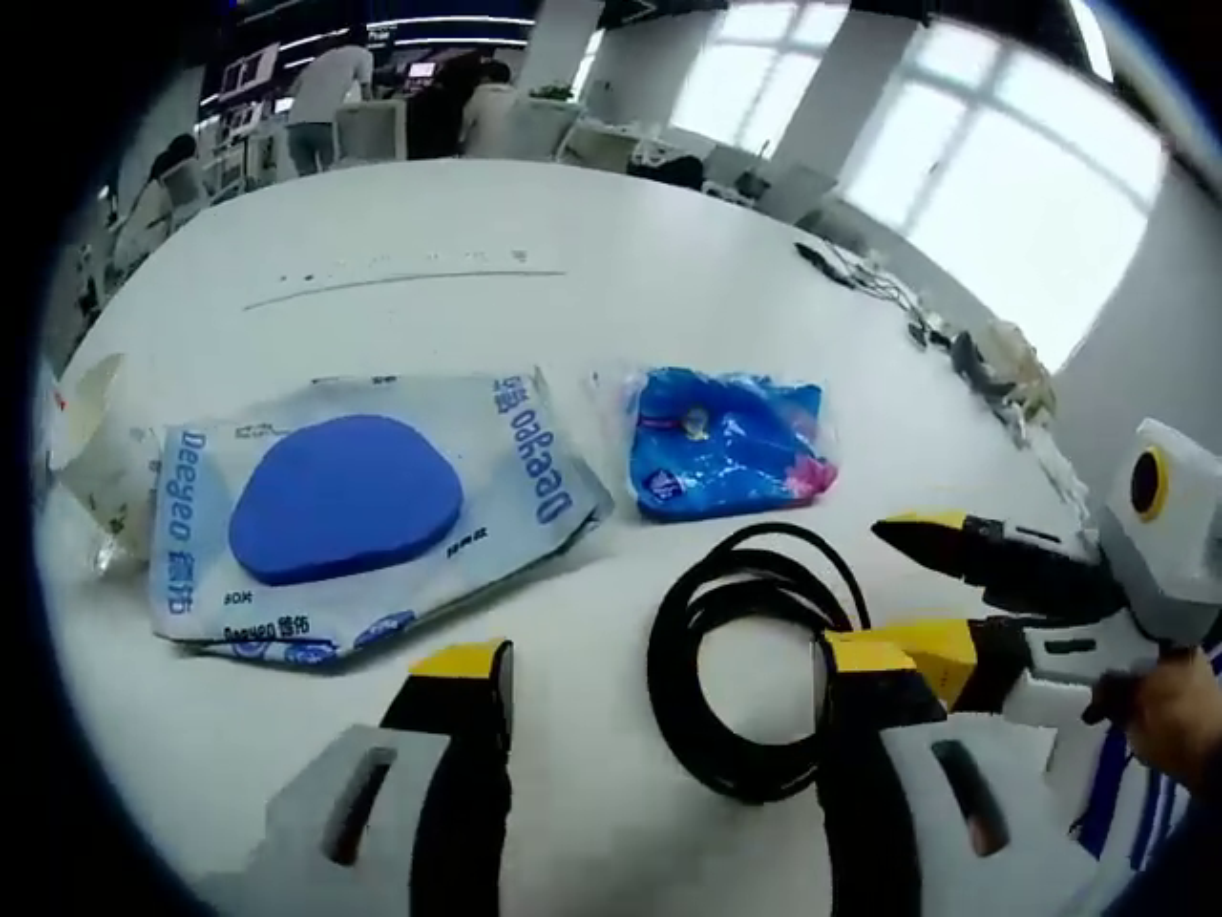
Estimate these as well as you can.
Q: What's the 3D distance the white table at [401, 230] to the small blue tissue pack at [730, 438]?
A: Roughly 38.8 cm.
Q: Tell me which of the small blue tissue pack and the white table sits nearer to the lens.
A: The small blue tissue pack.
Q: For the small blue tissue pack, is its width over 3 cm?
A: Yep.
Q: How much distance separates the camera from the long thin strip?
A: Roughly 27.0 cm.
